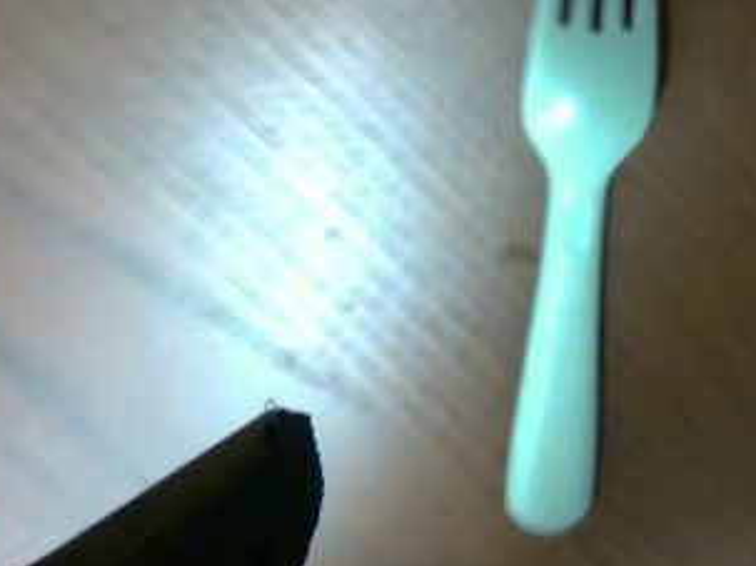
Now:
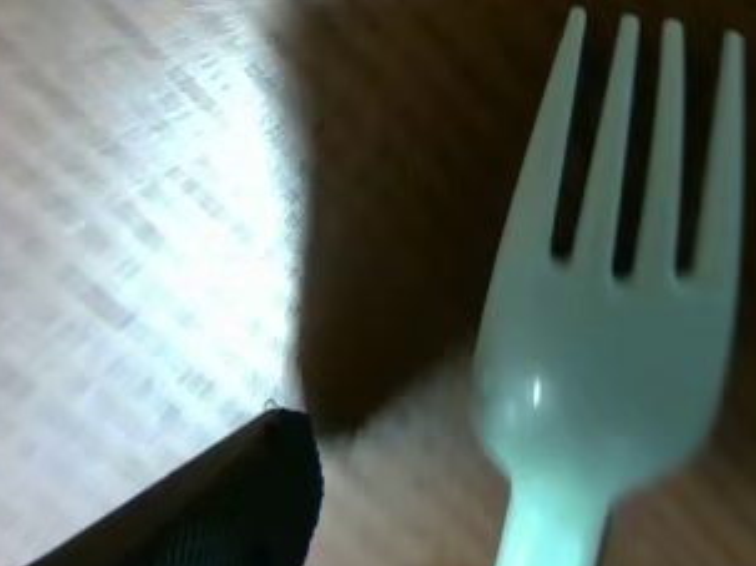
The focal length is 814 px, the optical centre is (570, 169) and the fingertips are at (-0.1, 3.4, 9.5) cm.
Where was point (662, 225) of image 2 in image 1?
[614, 7]
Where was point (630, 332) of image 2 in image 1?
[601, 62]
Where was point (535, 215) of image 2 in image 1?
[549, 8]
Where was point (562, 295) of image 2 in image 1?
[566, 46]
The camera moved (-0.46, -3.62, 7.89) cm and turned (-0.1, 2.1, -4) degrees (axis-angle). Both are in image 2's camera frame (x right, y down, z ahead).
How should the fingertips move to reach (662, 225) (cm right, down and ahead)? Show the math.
Match in image 1: (614, 7)
Lens distortion: small
Corrected for the turn = (614, 7) rotated by (0.1, -2.1, 4) degrees = (595, 8)
Parallax in y = 8 − 225 = -217 px
Pixels from centre = 8 − 169 = -161 px
Depth = (focal length × move down − pixels from centre × move ahead) / parallax = (814 × (-3.62) − (-161) × 7.89) / (-217) = (-2946.68 − (-1270.29)) / (-217) = -1676.39 / (-217) = 7.7 cm
Right of the camera = (x − centre x) × depth / focal length = (662 − 570) × 7.7 / 814 = 0.9 cm
Down from the camera = (y − centre y) × depth / focal length = (225 − 169) × 7.7 / 814 = 0.5 cm
From the fingertips = (right, down, depth) − fingertips = (0.9, 0.5, 7.7) − (-0.1, 3.4, 9.5) = (1.0, -2.9, -1.8) cm
Would the fingertips close on that exact spot? no
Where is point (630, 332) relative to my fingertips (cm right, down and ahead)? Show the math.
Match in image 1: (601, 62)
Lens distortion: small
Corrected for the turn = (601, 62) rotated by (0.1, -2.1, 4) degrees = (579, 62)
Parallax in y = 62 − 332 = -270 px
Pixels from centre = 62 − 169 = -107 px
Depth = (focal length × move down − pixels from centre × move ahead) / parallax = (814 × (-3.62) − (-107) × 7.89) / (-270) = (-2946.68 − (-844.23)) / (-270) = -2102.45 / (-270) = 7.8 cm
Right of the camera = (x − centre x) × depth / focal length = (630 − 570) × 7.8 / 814 = 0.6 cm
Down from the camera = (y − centre y) × depth / focal length = (332 − 169) × 7.8 / 814 = 1.6 cm
From the fingertips = (right, down, depth) − fingertips = (0.6, 1.6, 7.8) − (-0.1, 3.4, 9.5) = (0.7, -1.8, -1.7) cm
Would the fingertips close on that exact spot? no
